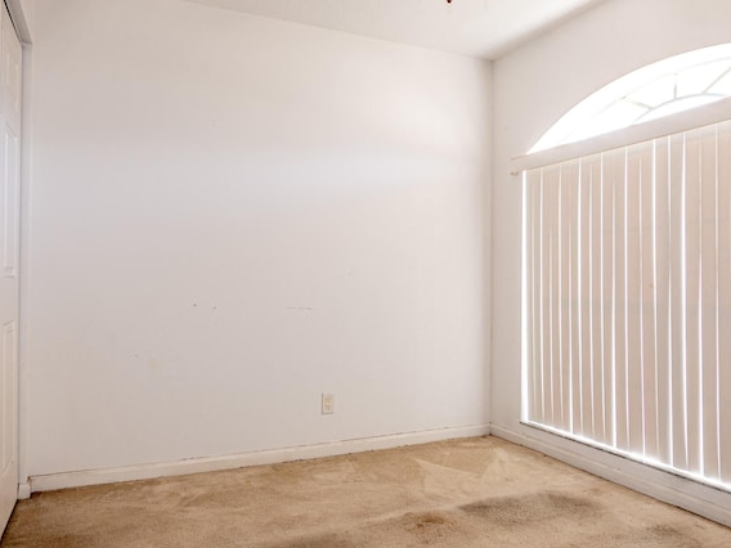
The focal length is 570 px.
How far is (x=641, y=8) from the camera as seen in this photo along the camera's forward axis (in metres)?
2.76

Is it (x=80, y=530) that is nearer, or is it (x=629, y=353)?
(x=80, y=530)

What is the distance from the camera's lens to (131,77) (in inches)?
114

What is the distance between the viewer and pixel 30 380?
2.72 m

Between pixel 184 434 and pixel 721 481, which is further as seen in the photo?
pixel 184 434

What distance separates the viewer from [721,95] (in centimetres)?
262

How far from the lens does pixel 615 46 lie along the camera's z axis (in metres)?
2.91

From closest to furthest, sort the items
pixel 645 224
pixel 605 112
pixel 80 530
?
pixel 80 530, pixel 645 224, pixel 605 112

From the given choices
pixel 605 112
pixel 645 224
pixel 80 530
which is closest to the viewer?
pixel 80 530

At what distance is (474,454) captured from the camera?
3.34 metres

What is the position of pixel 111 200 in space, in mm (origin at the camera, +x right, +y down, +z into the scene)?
(-1265, -368, 2865)

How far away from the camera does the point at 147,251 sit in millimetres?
2929

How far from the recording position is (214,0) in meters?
2.99

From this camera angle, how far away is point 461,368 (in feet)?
12.2

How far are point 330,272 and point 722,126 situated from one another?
6.74ft

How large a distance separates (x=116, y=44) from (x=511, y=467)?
302 centimetres

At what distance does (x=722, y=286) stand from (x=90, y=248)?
2903 mm

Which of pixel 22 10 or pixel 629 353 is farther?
pixel 629 353

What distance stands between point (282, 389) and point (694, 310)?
2108 mm

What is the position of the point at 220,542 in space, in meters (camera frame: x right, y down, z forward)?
(-0.56, 1.05, 2.24)

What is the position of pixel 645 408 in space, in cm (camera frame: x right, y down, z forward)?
(136, 65, 275)

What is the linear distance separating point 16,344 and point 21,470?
1.96 feet

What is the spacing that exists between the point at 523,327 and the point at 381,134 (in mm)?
1486
